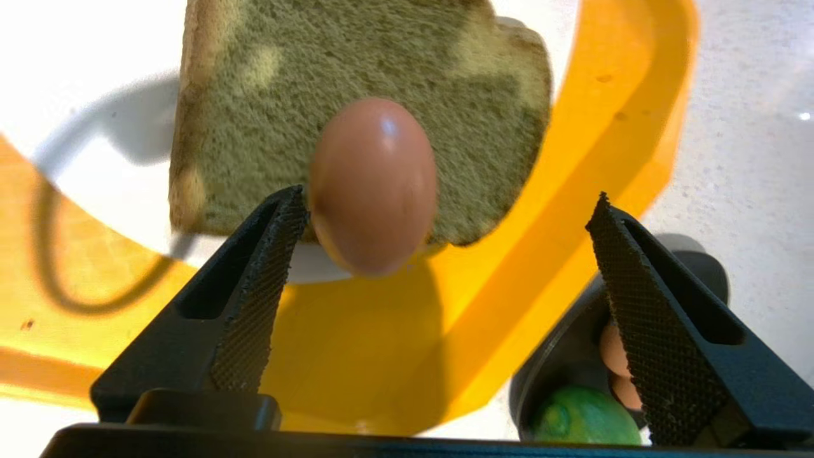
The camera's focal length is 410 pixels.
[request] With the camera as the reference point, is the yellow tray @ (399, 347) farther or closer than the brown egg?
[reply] farther
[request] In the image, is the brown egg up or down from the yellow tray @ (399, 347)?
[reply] up
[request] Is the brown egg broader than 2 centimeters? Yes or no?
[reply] yes
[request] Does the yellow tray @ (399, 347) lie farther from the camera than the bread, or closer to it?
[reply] farther
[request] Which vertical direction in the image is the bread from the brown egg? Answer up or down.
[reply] up
